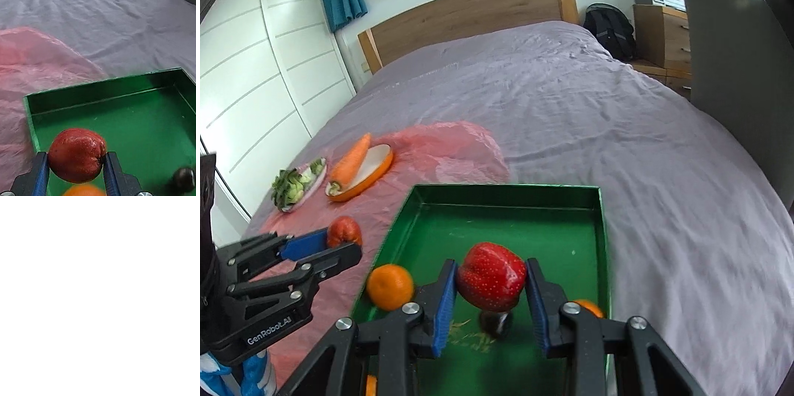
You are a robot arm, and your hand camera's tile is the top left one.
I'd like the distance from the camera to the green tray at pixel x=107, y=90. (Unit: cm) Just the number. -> 24.9
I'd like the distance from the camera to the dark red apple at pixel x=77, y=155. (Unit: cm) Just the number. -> 10.7
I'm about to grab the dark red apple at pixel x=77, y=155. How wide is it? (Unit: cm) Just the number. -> 3.1
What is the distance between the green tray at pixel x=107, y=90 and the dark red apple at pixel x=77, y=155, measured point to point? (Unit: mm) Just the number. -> 154
